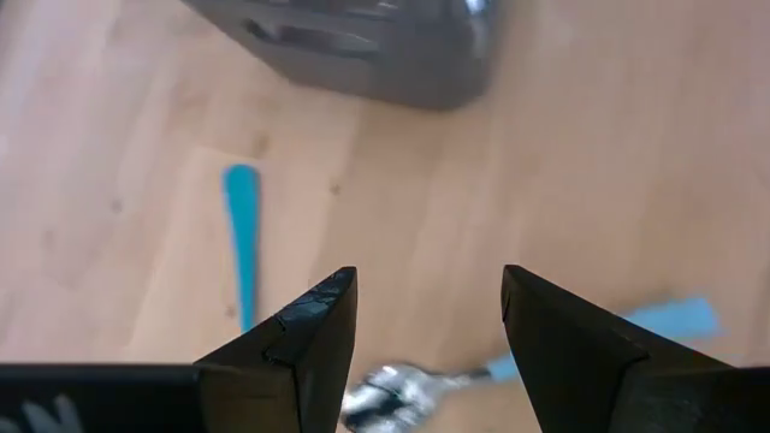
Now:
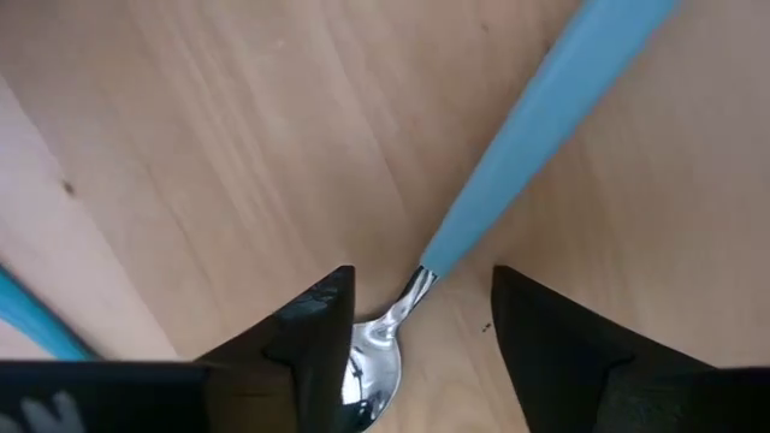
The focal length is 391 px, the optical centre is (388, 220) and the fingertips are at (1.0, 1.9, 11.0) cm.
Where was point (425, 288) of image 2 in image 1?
[478, 381]
